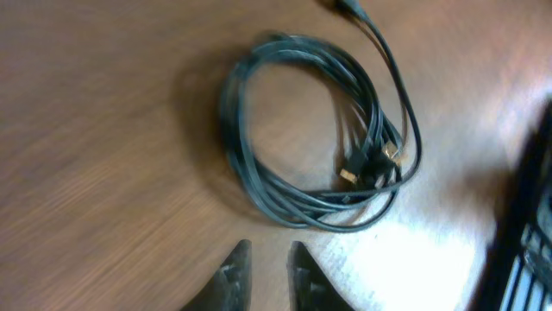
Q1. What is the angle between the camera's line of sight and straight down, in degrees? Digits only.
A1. 29

